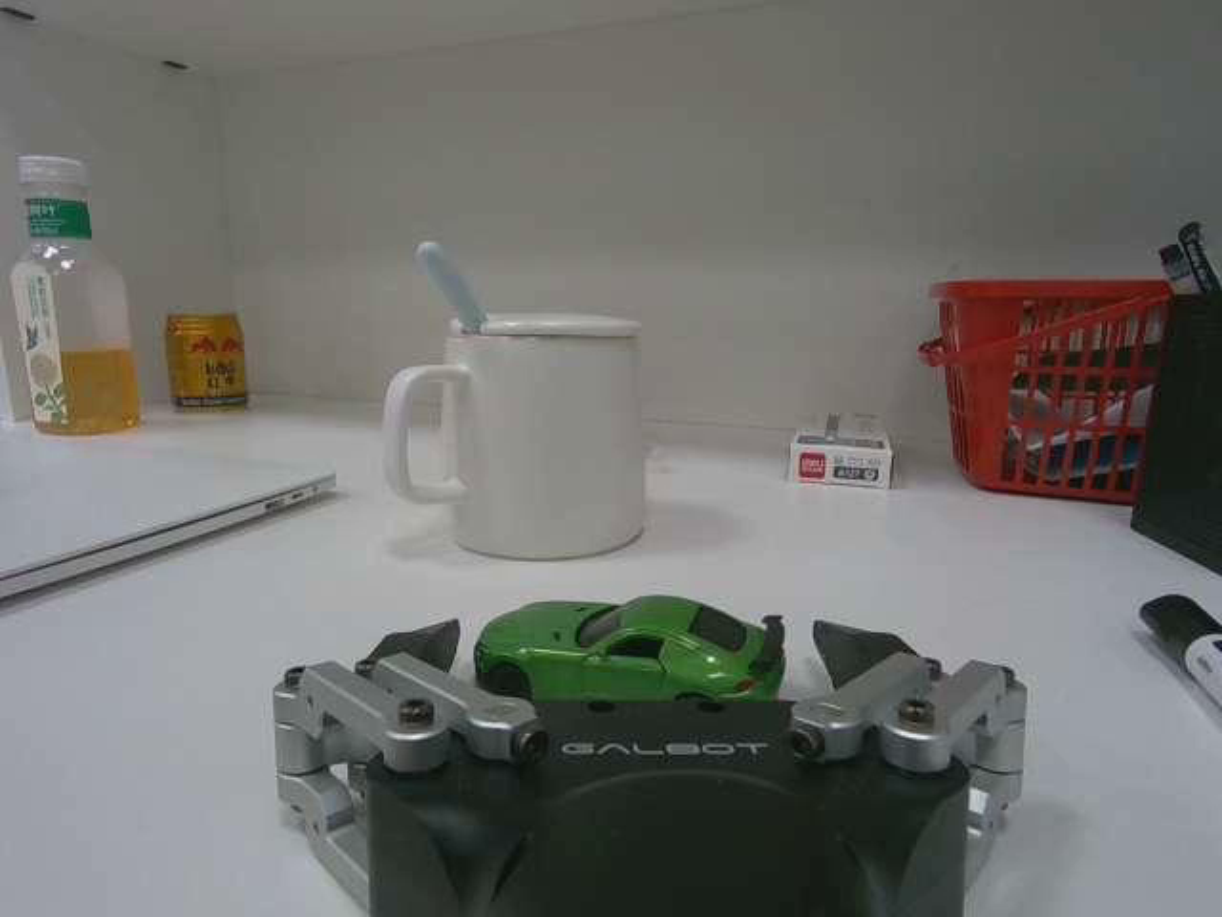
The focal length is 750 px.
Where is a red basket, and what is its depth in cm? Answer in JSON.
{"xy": [1051, 362], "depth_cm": 38.2}
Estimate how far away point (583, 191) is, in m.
0.646
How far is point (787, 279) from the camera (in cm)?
59.7
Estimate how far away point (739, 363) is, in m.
0.624
